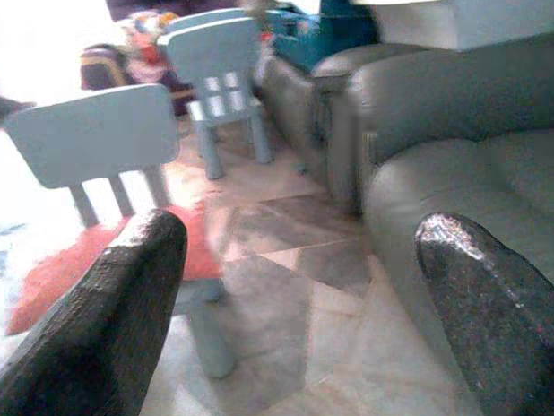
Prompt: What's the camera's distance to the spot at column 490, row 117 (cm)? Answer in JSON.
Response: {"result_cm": 82.4}

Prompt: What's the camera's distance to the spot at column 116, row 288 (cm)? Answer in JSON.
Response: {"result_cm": 6.5}

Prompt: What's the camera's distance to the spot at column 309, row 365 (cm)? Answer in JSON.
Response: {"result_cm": 88.5}

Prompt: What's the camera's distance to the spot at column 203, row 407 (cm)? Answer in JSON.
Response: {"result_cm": 84.0}

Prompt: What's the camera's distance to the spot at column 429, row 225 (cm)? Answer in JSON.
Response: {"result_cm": 9.4}

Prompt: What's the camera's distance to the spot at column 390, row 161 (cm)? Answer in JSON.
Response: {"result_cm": 81.5}

